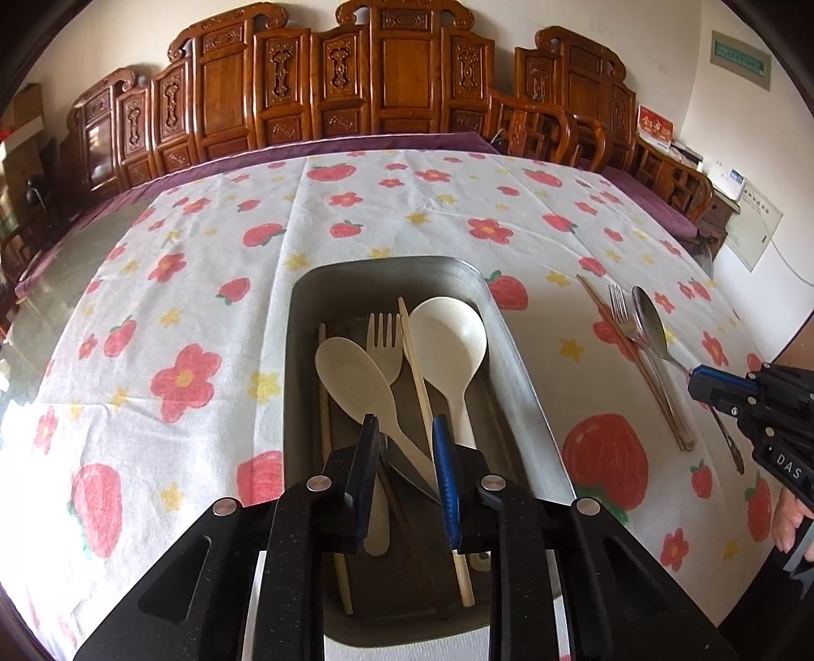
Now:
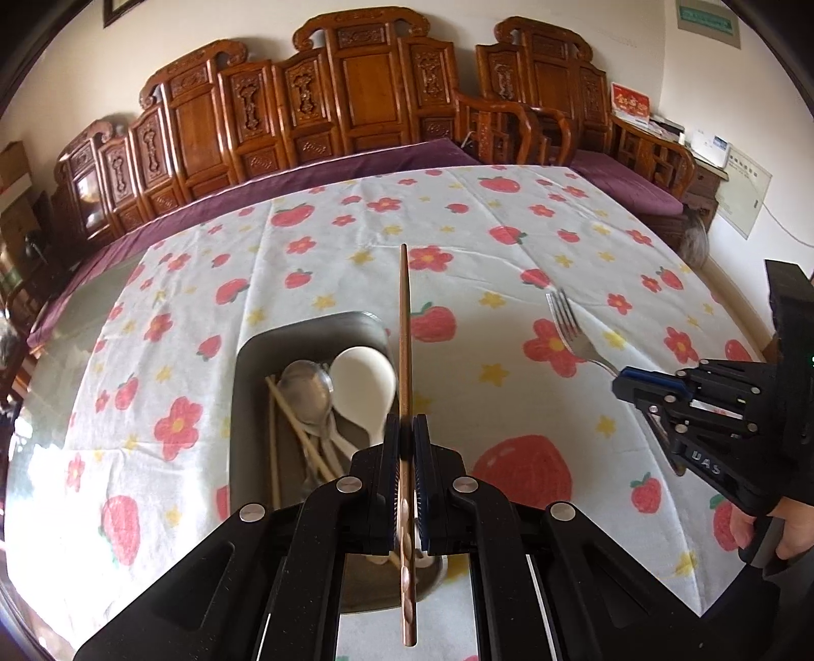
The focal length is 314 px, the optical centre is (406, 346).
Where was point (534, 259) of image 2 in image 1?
[588, 249]
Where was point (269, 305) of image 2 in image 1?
[312, 251]
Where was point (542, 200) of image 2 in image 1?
[584, 198]
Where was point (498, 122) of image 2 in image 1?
[534, 122]
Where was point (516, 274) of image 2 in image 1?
[575, 259]
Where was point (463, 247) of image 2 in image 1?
[522, 226]
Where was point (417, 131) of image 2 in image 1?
[447, 122]
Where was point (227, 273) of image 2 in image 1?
[257, 218]
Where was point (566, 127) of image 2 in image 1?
[601, 137]
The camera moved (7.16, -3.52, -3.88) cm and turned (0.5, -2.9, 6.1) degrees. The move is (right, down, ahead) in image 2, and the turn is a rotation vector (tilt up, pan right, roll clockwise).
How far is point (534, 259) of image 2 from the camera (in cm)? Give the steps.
Same point in image 1: (588, 249)
Lens distortion: too large to triangulate
Estimated depth ~ 36.8 cm
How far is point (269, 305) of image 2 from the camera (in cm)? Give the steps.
Same point in image 1: (312, 251)
Lens distortion: too large to triangulate
Estimated depth ~ 34.2 cm
